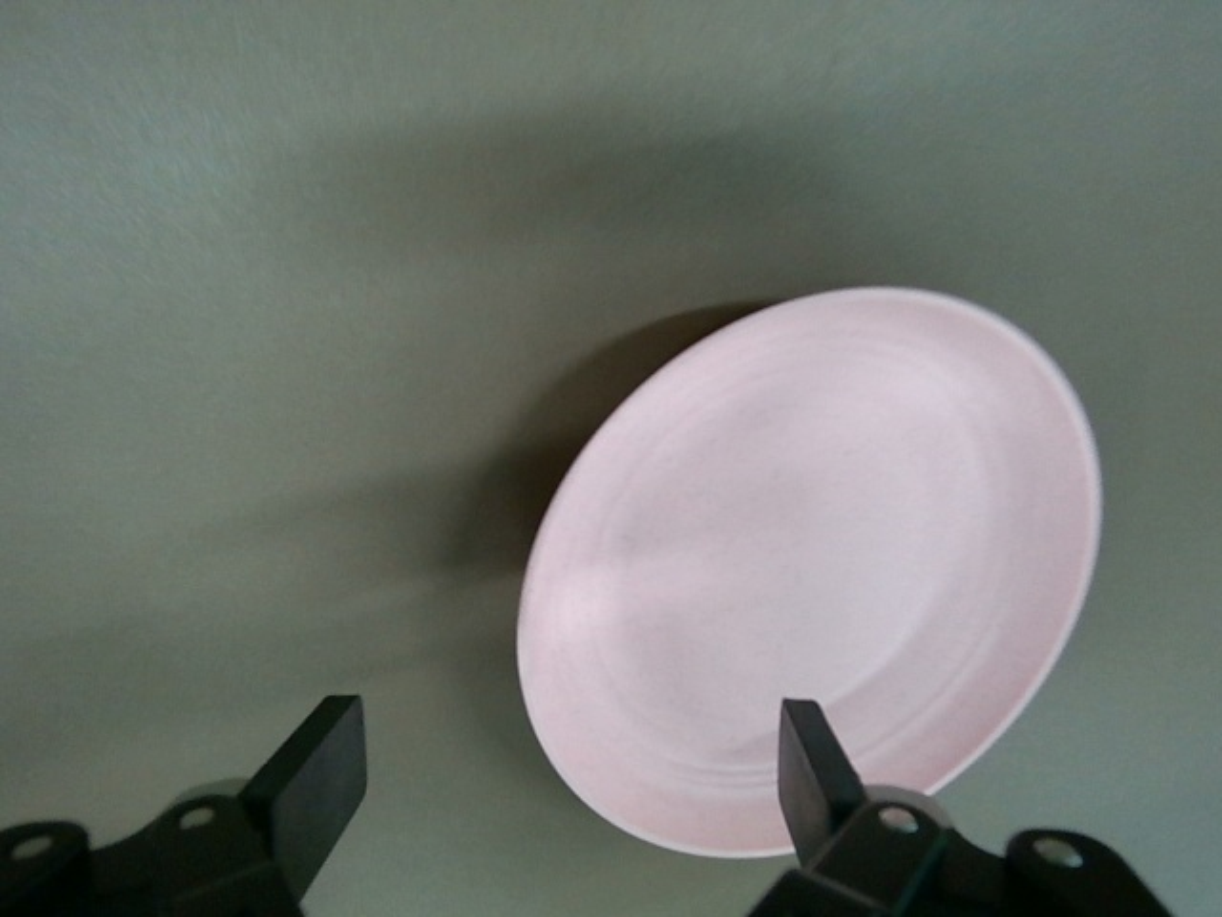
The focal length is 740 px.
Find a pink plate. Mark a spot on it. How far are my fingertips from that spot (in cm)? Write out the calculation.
Where the fingertips would meet: pixel (570, 746), depth ≈ 16.4 cm
Pink plate: pixel (810, 564), depth ≈ 25.6 cm
Forward = object depth - fingertip depth = 25.6 - 16.4 = 9.2 cm
Right of the fingertips ≈ 7.7 cm
Down from the fingertips ≈ -2.8 cm
Distance = sqrt(forward^2 + right^2 + down^2) = sqrt(9.2^2 + 7.7^2 + (-2.8)^2) = 12.3 cm
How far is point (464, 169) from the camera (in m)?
0.190
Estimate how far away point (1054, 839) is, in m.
0.101
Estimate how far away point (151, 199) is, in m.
0.176
